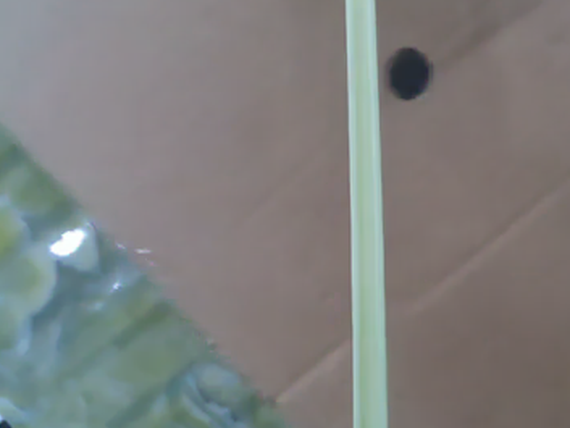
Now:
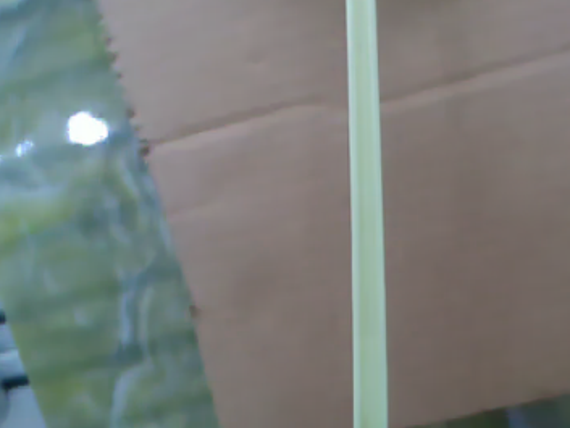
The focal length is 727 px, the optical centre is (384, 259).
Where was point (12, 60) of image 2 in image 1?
[54, 343]
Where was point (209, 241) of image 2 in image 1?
out of view
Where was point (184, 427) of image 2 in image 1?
out of view
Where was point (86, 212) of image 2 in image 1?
out of view
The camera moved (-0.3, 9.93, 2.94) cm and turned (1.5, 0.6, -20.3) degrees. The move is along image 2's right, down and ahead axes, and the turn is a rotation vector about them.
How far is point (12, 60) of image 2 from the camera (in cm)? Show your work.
Match in image 1: (54, 343)
Lens distortion: small
Corrected for the turn = (54, 343) rotated by (-1.5, -0.6, 20.3) degrees = (32, 240)
Parallax in y = 240 - 60 = 180 px
Pixels from centre = 240 - 259 = -19 px
Depth = (focal length × move down - pixels from centre × move ahead) / parallax = (727 × 9.93 - (-19) × 2.94) / 180 = (7219.11 - (-55.86)) / 180 = 7274.97 / 180 = 40.4 cm
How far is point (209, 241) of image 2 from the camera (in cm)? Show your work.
Match in image 1: out of view, so can't triangulate
Depth by eye ≈ 41.8 cm
